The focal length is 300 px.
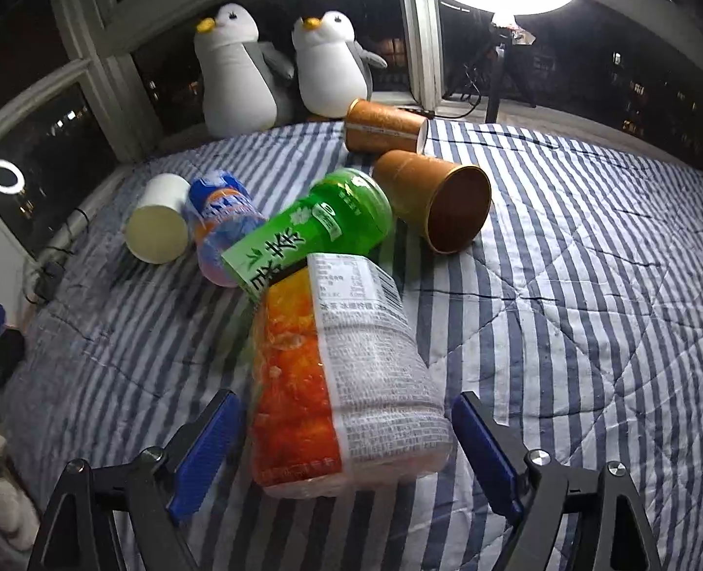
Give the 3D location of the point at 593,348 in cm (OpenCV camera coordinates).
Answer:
(17.4, 4.0, 16.0)

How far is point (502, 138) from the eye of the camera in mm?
351

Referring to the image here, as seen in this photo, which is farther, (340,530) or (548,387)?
(548,387)

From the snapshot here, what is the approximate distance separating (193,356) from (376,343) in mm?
166

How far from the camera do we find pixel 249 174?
1.217ft

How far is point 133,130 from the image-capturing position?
56.8 centimetres

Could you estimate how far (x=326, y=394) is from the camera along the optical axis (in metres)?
0.091

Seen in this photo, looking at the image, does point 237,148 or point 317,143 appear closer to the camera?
point 317,143

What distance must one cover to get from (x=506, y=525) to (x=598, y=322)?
16.1 centimetres

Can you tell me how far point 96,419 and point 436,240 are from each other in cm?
33.7

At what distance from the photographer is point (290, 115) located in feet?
1.611

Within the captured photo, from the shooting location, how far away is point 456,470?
13.4cm

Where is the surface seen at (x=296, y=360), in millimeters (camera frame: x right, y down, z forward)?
(-20, 26, 103)

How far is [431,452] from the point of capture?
0.088 m

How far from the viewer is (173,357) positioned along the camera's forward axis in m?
0.208

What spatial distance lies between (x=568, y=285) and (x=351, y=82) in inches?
17.26

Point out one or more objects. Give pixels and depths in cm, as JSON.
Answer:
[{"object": "sill", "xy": [557, 119], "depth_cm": 41.9}, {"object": "orange tea bottle", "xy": [344, 383], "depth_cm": 9.3}, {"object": "cream cup", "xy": [158, 227], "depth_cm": 26.0}, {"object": "green bottle", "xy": [351, 213], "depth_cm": 20.1}]

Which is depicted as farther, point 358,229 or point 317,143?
point 317,143
